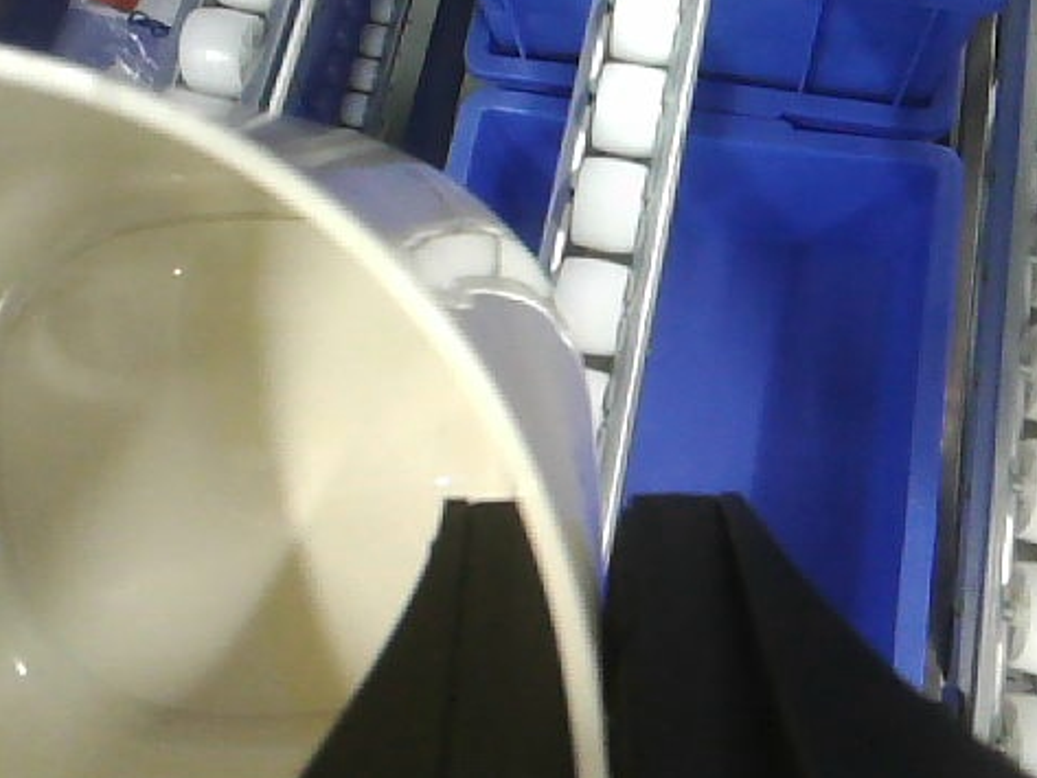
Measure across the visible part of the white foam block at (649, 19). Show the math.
Actual size ≈ 2.4 cm
Edge pixels: (611, 14), (679, 23)
Apparent size = √((679 - 611)² + (23 - 14)²) = 69 px
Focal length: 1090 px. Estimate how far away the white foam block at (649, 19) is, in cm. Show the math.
Depth = focal length × actual size / apparent size = 1090 × 2.4 / 69 = 37.9 cm
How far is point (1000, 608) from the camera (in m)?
0.31
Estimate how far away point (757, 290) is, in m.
0.86
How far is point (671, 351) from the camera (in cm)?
85.4
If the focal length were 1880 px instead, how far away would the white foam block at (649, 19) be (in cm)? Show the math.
Depth = focal length × actual size / apparent size = 1880 × 2.4 / 69 = 65.4 cm
